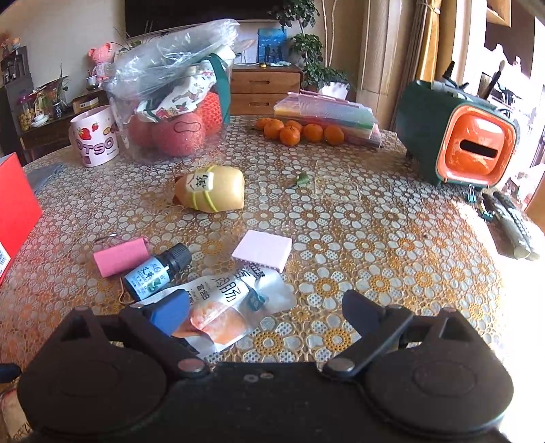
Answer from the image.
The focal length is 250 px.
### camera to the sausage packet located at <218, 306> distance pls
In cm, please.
16.5 cm

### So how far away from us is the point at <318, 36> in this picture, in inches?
49.5 in

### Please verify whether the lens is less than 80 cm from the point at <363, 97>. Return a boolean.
false

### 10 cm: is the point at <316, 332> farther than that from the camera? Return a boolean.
true

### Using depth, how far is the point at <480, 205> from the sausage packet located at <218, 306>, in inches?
15.5 in

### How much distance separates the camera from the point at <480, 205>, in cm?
28.7 cm

